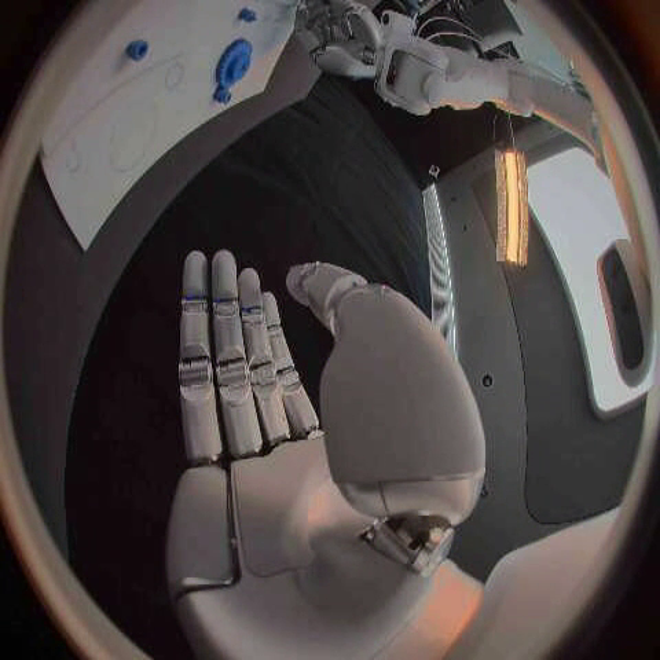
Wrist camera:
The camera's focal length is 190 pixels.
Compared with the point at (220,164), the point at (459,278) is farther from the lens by 1.4 meters.
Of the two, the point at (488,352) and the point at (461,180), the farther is the point at (461,180).
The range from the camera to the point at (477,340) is 1.4 meters.
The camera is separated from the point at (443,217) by 2.1 meters.
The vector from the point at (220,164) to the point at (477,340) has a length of 2.0 meters.
